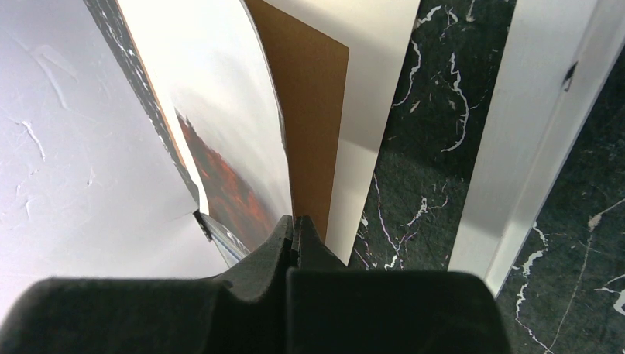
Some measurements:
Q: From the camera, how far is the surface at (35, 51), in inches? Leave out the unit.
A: 16.7
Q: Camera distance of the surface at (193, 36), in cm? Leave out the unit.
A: 24.1
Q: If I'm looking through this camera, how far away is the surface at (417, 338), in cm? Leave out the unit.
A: 2.9
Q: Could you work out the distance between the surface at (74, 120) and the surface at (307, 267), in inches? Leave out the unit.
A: 21.0
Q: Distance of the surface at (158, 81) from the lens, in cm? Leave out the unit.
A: 37.1
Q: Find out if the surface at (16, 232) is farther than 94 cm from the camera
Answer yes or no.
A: no
